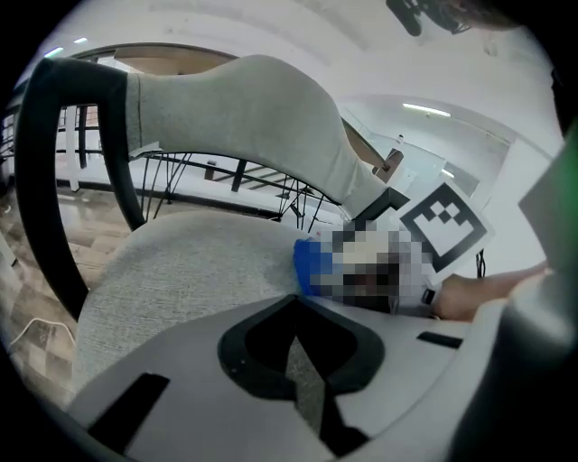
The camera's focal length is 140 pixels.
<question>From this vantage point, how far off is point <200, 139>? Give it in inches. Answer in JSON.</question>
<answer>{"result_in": 8}</answer>
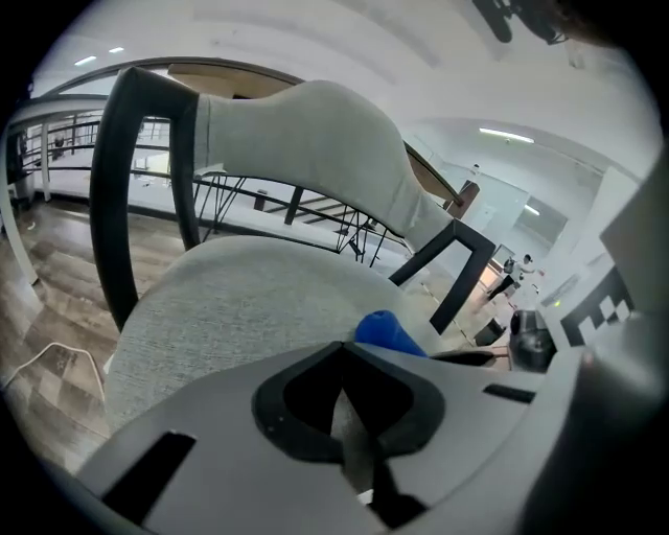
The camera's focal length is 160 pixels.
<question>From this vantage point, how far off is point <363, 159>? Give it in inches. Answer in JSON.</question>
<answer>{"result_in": 13}</answer>
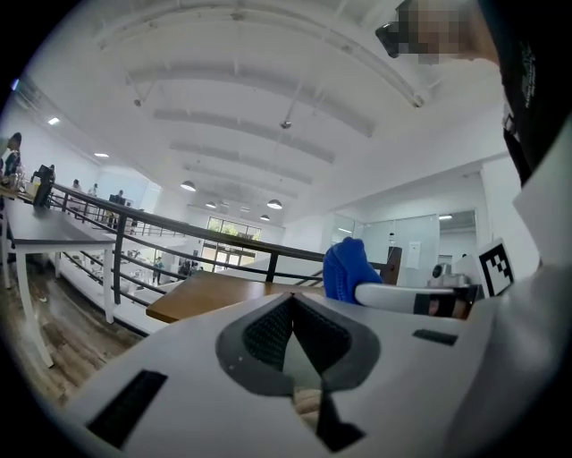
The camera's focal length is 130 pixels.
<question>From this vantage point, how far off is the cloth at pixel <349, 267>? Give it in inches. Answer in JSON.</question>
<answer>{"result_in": 5}</answer>
